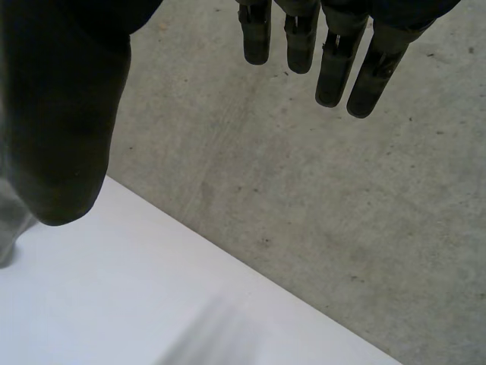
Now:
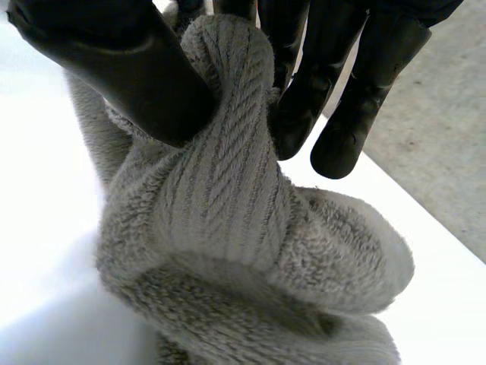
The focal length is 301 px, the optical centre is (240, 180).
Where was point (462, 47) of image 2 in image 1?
[278, 160]
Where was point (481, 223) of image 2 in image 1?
[337, 297]
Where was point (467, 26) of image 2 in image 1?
[276, 145]
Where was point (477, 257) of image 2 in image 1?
[343, 327]
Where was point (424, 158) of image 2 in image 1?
[279, 251]
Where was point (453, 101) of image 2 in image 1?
[286, 201]
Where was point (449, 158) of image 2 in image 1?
[297, 248]
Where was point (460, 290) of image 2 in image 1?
out of view
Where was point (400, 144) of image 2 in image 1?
[258, 242]
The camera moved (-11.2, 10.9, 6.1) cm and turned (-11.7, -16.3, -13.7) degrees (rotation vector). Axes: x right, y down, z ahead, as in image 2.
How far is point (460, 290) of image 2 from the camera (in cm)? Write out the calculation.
In image 1: out of view, so can't triangulate
Estimated depth ≈ 43.4 cm
